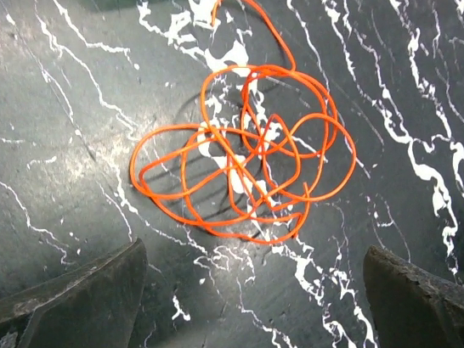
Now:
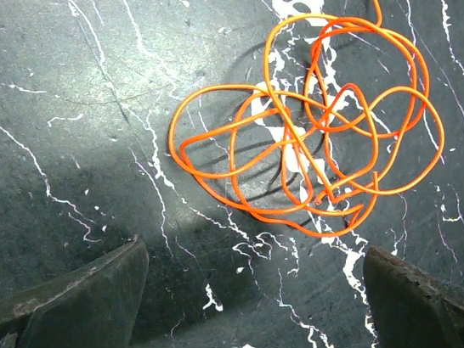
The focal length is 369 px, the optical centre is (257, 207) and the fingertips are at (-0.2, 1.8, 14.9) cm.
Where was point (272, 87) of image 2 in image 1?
[213, 125]
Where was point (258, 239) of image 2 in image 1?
[216, 253]
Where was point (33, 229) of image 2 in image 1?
[16, 256]
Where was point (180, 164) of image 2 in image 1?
[141, 190]
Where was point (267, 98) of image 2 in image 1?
[210, 133]
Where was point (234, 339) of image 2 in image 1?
[203, 346]
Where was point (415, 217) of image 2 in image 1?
[353, 224]
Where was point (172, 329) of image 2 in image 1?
[146, 340]
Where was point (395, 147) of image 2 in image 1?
[320, 163]
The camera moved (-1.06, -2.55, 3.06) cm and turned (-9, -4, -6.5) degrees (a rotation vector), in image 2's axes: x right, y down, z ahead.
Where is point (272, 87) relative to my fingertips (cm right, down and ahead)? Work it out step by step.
Same point in image 1: (213, 125)
Lens distortion: small
Without the rotation = (213, 125) rotated by (9, 4, 6.5) degrees = (251, 59)
Shift in y = 59 − 87 = -28 px
Pixels from centre = 59 − 207 = -148 px
Depth = (focal length × move down − pixels from centre × move ahead) / shift = (369 × (-2.55) − (-148) × 3.06) / (-28) = (-940.95 − (-452.88)) / (-28) = -488.07 / (-28) = 17.4 cm
Right of the camera = (x − centre x) × depth / focal length = (272 − 257) × 17.4 / 369 = 0.7 cm
Down from the camera = (y − centre y) × depth / focal length = (87 − 207) × 17.4 / 369 = -5.7 cm
From the fingertips = (right, down, depth) − fingertips = (0.7, -5.7, 17.4) − (-0.2, 1.8, 14.9) = (0.9, -7.5, 2.5) cm
Between the fingers? no
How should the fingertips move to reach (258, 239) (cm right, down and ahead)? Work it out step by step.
Same point in image 1: (216, 253)
Lens distortion: small
Without the rotation = (216, 253) rotated by (9, 4, 6.5) degrees = (240, 191)
Shift in y = 191 − 239 = -48 px
Pixels from centre = 191 − 207 = -16 px
Depth = (focal length × move down − pixels from centre × move ahead) / shift = (369 × (-2.55) − (-16) × 3.06) / (-48) = (-940.95 − (-48.96)) / (-48) = -891.99 / (-48) = 18.6 cm
Right of the camera = (x − centre x) × depth / focal length = (258 − 257) × 18.6 / 369 = 0.1 cm
Down from the camera = (y − centre y) × depth / focal length = (239 − 207) × 18.6 / 369 = 1.6 cm
From the fingertips = (right, down, depth) − fingertips = (0.1, 1.6, 18.6) − (-0.2, 1.8, 14.9) = (0.3, -0.2, 3.7) cm
Between the fingers? no
